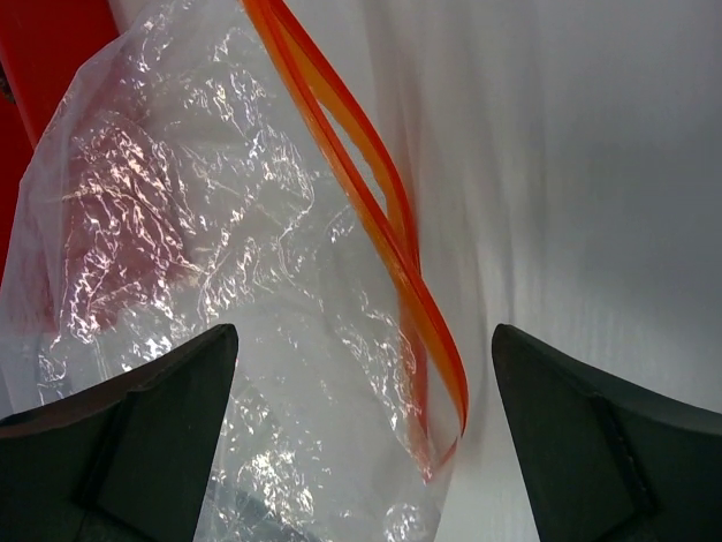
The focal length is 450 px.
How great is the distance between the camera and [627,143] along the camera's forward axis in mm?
142

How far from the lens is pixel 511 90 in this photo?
0.159 metres

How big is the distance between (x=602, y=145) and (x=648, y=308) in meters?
0.057

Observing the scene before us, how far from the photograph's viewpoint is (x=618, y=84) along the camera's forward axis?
139 millimetres

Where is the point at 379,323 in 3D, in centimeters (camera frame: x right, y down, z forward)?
(0.9, 2.6, 22.7)

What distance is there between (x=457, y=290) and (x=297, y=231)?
9.2cm

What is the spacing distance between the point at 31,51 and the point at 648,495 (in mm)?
355

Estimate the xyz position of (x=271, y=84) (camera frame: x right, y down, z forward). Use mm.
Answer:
(-46, -95, 232)

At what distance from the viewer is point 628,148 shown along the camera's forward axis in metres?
0.142

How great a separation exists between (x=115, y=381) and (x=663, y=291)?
0.162 meters

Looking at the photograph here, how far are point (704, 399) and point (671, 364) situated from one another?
0.014 metres

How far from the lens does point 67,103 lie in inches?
11.08

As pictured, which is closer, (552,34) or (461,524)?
(552,34)

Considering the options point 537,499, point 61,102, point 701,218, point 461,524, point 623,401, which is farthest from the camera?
point 61,102

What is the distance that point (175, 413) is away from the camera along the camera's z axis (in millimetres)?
103

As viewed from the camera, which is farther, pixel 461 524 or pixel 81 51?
pixel 81 51

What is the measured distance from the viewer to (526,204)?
16.8cm

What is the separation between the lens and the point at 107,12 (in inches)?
12.35

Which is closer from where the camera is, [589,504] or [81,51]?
[589,504]

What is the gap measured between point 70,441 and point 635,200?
6.35 inches

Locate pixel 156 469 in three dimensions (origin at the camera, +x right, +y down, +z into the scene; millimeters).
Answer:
(-43, 41, 94)

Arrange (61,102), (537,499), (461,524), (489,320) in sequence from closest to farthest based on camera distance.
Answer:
(537,499), (489,320), (461,524), (61,102)

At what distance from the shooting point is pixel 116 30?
12.48 inches
